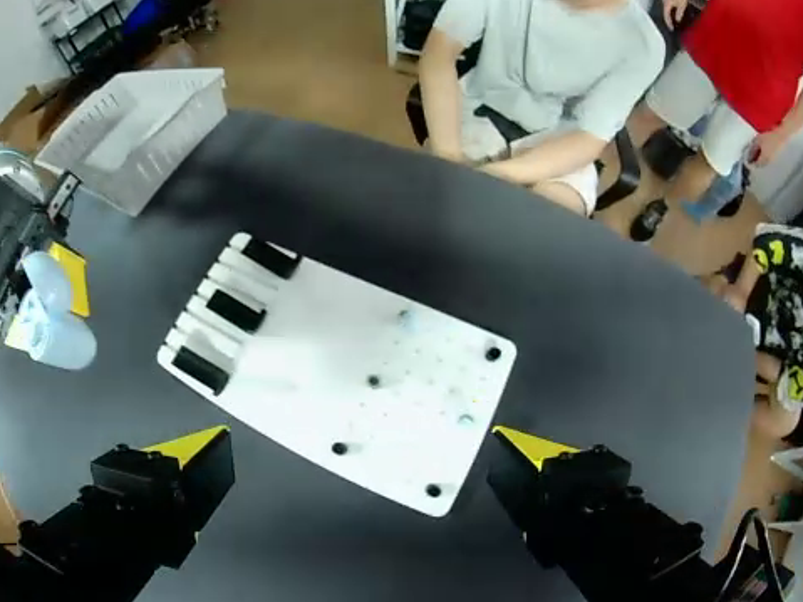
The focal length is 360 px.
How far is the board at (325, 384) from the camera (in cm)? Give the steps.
Real span ~ 15.9 cm
Edges: (296, 453), (370, 284)
Apparent span = sqrt((370 - 296)**2 + (453 - 284)**2) = 184 px
Depth = focal length * real span / apparent span = 360 * 15.9 / 184 = 31.1 cm
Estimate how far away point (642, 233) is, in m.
1.132
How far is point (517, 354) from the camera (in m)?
0.292
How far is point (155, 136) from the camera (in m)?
0.345
